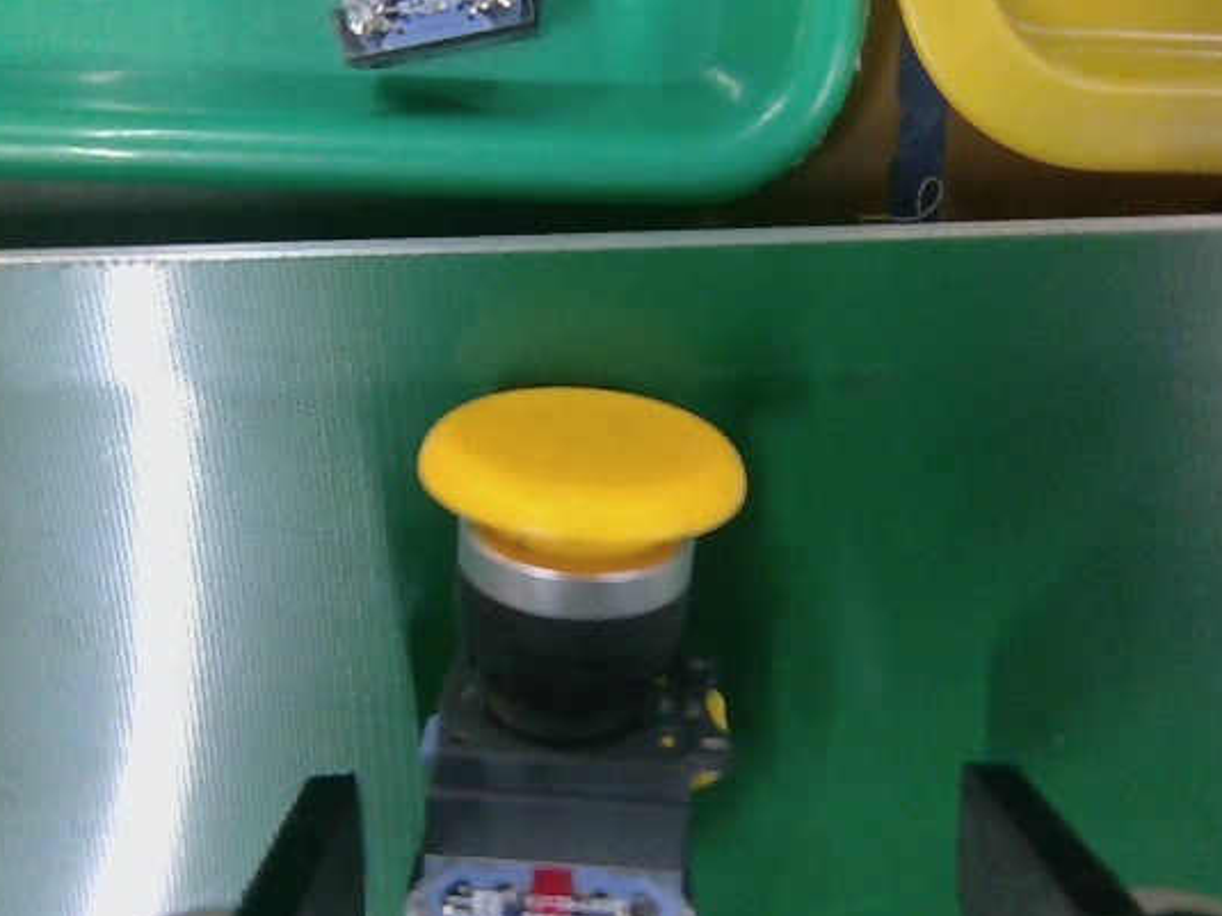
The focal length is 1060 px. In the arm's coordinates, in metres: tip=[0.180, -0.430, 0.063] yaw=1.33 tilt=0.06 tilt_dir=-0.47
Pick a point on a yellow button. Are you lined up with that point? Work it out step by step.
Yellow button: at (588, 480)
Spot straight below the gripper: (653, 800)
Gap right in the picture ≈ -0.008 m
Gap up in the picture ≈ 0.056 m
Picture right, in the arm's axes = (cos(yaw), sin(yaw)) = (cos(1.33), sin(1.33)) = (0.238, 0.971)
Picture up, in the arm's axes = (-sin(yaw), cos(yaw)) = (-0.971, 0.238)
Move = gap right × picture right + gap up × picture up = -0.008 × (0.238, 0.971) + 0.056 × (-0.971, 0.238) = (-0.056, 0.006) m
Target = tip + move = (0.180, -0.430) + (-0.056, 0.006) = (0.124, -0.424) m
Distance to move = √((-0.056)² + 0.006²) = 0.056 m
Lined up (within 0.02 m)? 0.056 ≥ 0.02, so no
